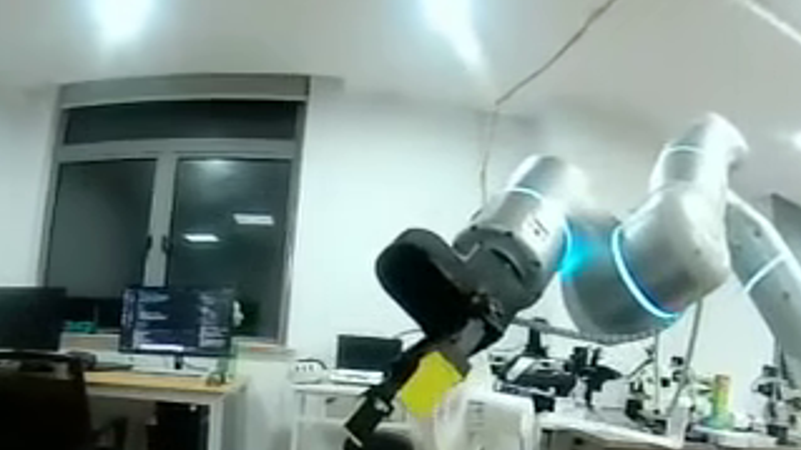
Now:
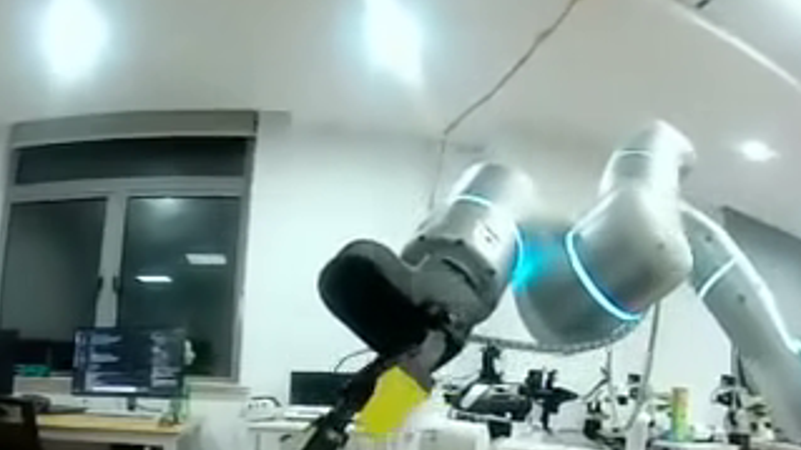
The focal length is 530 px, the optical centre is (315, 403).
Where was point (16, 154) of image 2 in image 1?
[64, 115]
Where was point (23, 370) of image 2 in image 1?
[70, 327]
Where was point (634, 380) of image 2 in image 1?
[677, 363]
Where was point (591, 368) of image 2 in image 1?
[634, 349]
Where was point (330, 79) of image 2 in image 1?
[383, 46]
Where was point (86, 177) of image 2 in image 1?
[136, 138]
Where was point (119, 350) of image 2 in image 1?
[167, 309]
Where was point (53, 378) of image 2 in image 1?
[101, 335]
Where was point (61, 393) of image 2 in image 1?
[108, 350]
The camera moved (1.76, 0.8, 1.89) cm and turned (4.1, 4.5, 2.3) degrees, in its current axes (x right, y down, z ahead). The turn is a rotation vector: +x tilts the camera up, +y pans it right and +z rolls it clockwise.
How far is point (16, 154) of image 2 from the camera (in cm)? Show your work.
Same point in image 1: (64, 115)
Lens distortion: too large to triangulate
Depth ≈ 272.3 cm
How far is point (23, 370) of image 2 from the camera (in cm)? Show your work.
Same point in image 1: (70, 327)
Lens distortion: too large to triangulate
Depth ≈ 273.4 cm
